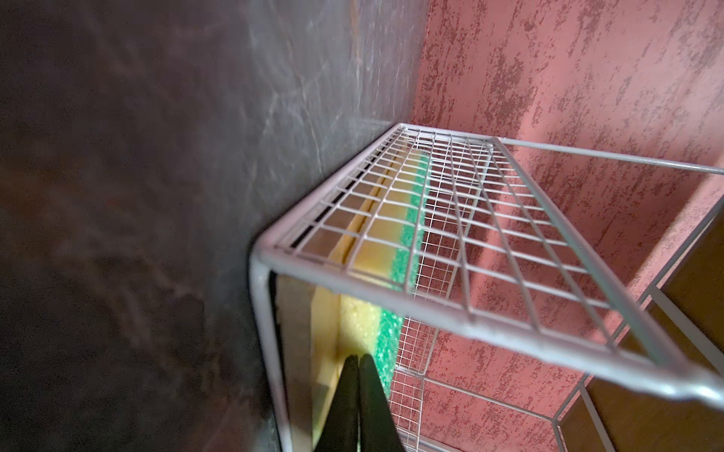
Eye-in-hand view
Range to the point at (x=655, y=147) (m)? 0.290 m
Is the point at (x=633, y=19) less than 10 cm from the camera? no
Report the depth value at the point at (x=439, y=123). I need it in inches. 13.8 in
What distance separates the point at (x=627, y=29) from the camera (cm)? 26.1 cm
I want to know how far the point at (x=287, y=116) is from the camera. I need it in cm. 6.2 cm
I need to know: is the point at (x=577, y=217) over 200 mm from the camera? yes
